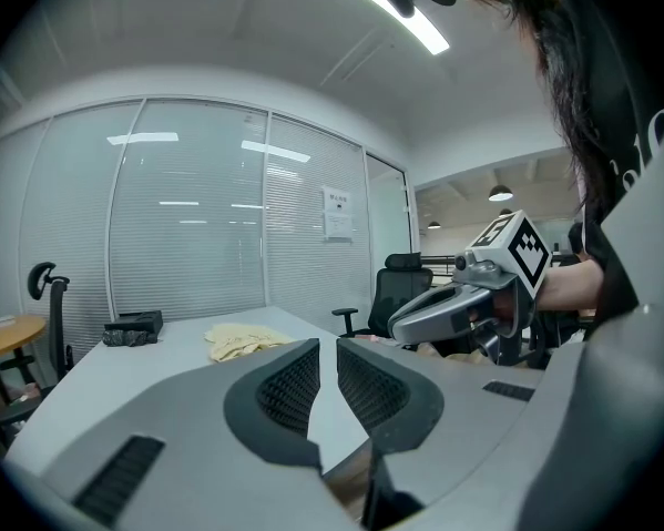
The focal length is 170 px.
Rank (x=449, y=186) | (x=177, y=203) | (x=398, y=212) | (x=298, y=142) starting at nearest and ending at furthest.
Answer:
(x=177, y=203), (x=298, y=142), (x=398, y=212), (x=449, y=186)

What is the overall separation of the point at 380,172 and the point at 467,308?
225.2 cm

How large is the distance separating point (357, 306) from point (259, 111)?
2.027 metres

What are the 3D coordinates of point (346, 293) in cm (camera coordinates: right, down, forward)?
(13.7, 26.3, 157.3)

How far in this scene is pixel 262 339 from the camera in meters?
0.562

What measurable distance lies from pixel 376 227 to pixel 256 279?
4.530 ft

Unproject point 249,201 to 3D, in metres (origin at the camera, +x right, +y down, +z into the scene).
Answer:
(-0.581, -0.457, 1.065)

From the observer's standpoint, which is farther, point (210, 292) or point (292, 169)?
point (292, 169)

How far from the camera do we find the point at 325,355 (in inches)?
20.59

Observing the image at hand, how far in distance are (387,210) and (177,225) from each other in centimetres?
210.0

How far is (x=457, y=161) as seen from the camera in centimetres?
175.2

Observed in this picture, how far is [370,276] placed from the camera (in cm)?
176.1

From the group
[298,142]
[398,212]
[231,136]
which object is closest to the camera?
[231,136]

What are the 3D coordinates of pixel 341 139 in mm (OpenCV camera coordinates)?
(119, -1351, 1528)

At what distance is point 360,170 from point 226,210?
1.427 metres

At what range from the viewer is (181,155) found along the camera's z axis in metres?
0.759

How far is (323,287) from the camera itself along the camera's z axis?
1.423 m

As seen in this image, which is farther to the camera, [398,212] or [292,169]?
[398,212]

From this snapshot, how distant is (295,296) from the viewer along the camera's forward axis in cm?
128.0

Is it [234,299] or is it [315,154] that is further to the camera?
[315,154]

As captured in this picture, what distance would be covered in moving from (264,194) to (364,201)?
1.041 meters

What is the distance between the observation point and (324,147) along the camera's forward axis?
141.6 cm

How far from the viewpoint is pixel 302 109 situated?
4.121 feet
